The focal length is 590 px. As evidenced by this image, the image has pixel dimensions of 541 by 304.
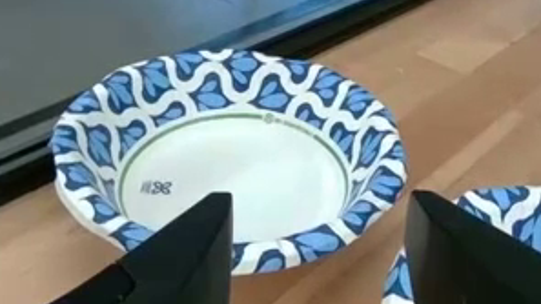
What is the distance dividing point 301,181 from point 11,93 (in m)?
1.749

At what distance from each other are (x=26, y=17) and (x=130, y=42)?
1.568 ft

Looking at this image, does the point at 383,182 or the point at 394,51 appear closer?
the point at 383,182

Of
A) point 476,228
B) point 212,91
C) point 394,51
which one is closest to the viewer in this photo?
point 476,228

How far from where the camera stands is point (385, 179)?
11.08 inches

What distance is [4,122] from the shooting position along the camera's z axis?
1731mm

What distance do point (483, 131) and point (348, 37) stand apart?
0.508 ft

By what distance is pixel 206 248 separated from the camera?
3.23 inches

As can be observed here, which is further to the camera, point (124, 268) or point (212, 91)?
point (212, 91)

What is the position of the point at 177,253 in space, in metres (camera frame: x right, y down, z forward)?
(-0.012, 0.014, 0.080)

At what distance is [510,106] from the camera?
1.388 feet

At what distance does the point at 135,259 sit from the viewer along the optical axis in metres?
0.078

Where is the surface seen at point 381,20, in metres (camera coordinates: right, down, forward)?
(0.101, -0.120, 0.532)

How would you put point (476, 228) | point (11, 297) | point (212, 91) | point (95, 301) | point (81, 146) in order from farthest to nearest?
point (212, 91) → point (81, 146) → point (11, 297) → point (476, 228) → point (95, 301)

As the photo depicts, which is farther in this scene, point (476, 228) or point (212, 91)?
point (212, 91)

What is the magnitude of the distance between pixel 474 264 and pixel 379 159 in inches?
8.83

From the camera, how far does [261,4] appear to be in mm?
2521

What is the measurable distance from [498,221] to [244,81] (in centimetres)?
17.5

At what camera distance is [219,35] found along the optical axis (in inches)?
89.07

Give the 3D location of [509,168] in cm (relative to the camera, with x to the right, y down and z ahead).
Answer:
(14.6, 1.0, 36.1)

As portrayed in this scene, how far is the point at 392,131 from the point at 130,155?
0.149 metres

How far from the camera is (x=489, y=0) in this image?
23.27 inches

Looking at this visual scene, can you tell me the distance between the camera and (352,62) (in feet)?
1.518
